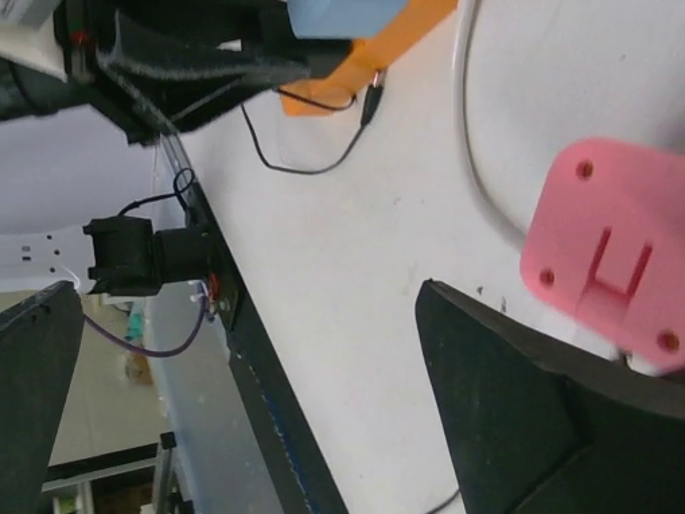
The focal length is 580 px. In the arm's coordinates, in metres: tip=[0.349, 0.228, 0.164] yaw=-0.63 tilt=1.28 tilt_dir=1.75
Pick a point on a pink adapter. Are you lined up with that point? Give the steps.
Pink adapter: at (669, 241)
Spot straight below the gripper: (542, 255)
Offset right in the picture ~ 0.040 m
Offset up in the picture ~ 0.012 m
Picture right, in the arm's axes = (cos(yaw), sin(yaw)) = (cos(-0.63), sin(-0.63)) = (0.808, -0.589)
Picture up, in the arm's axes = (-sin(yaw), cos(yaw)) = (0.589, 0.808)
Move = offset right * picture right + offset up * picture up = 0.040 * (0.808, -0.589) + 0.012 * (0.589, 0.808) = (0.039, -0.014) m
Target = tip + move = (0.349, 0.228) + (0.039, -0.014) = (0.388, 0.214) m
Length of the move = sqrt(0.039**2 + (-0.014)**2) = 0.041 m
Lined up (within 0.02 m)? 0.041 >= 0.02, so no
